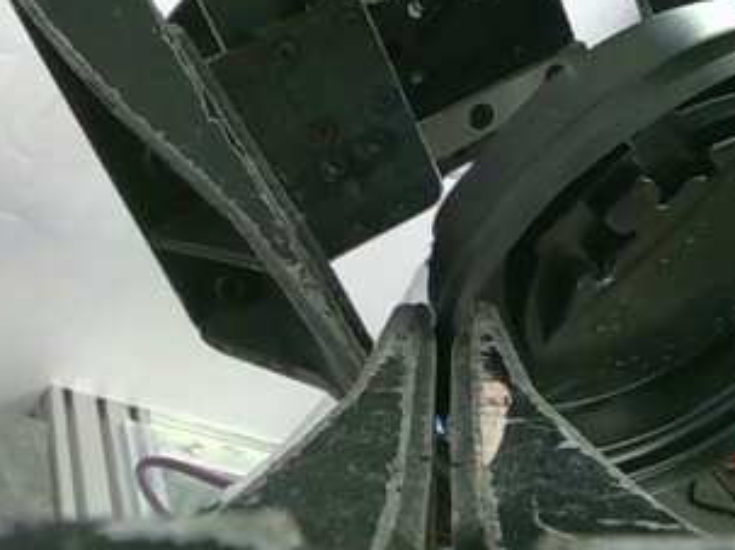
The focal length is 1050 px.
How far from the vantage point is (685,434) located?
0.184m

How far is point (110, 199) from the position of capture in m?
0.820

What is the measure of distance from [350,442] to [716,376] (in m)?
0.112

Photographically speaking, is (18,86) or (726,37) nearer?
(726,37)

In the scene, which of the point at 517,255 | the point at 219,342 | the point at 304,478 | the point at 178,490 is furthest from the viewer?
the point at 178,490

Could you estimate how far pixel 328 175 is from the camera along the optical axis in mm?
227

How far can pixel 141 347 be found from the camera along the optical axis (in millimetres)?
903

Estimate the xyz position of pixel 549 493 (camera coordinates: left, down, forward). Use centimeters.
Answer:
(-1.4, 1.7, 8.1)

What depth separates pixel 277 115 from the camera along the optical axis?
0.221 m

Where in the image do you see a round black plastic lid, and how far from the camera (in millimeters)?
[711, 243], 170 millimeters

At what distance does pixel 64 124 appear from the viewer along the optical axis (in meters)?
0.776

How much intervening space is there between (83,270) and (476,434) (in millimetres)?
785

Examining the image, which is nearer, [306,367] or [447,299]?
[447,299]

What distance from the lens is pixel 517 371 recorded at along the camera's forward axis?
0.368 feet

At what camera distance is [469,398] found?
0.105 m

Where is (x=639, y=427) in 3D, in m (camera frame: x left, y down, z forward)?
(-0.048, 0.027, 0.184)

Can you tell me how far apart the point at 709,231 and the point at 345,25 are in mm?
90

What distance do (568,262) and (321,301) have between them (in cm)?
3.9
